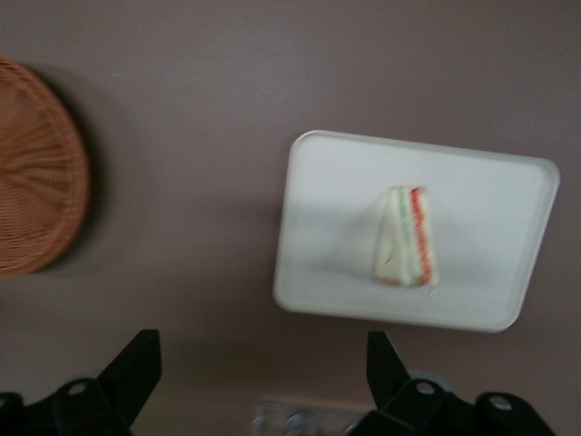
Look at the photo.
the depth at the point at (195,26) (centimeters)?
approximately 44.4 centimeters
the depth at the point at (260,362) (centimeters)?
approximately 55.9 centimeters
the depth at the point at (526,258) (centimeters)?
approximately 51.9 centimeters
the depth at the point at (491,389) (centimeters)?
approximately 57.1 centimeters
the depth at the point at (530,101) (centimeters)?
approximately 46.6 centimeters
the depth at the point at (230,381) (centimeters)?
approximately 56.8 centimeters
